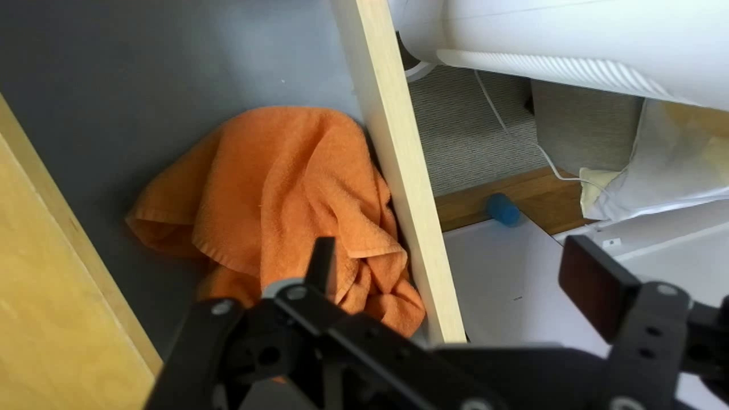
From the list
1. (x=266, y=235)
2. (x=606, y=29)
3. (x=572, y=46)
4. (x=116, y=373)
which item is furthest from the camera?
(x=266, y=235)

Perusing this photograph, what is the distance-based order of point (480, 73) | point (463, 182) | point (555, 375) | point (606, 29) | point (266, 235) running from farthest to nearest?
point (463, 182) → point (480, 73) → point (266, 235) → point (606, 29) → point (555, 375)

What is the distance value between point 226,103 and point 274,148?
0.100 metres

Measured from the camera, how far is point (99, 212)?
0.554 meters

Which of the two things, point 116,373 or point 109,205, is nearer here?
point 116,373

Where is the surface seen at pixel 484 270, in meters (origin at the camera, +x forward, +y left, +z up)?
(1.022, -0.288, -0.157)

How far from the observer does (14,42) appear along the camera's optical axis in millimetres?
478

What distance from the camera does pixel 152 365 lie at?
368 millimetres

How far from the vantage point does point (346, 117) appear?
0.487 meters

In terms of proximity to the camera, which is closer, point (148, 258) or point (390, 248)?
point (390, 248)

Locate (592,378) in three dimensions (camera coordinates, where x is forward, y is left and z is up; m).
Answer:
(0.085, -0.046, -0.035)

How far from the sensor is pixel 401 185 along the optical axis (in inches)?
15.25

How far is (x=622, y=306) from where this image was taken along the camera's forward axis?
0.405 ft

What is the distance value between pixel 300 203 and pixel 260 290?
0.120m

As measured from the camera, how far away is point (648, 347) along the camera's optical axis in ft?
0.283

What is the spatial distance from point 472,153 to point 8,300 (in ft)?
3.203

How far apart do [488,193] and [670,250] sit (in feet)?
1.642

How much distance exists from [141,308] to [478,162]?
2.759 feet

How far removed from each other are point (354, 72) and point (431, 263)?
228 mm

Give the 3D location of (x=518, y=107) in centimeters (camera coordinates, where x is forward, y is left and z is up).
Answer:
(106.7, -38.7, 25.1)

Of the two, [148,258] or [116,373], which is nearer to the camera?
[116,373]

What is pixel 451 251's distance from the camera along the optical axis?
109.8cm

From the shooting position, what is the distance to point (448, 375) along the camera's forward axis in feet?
0.248
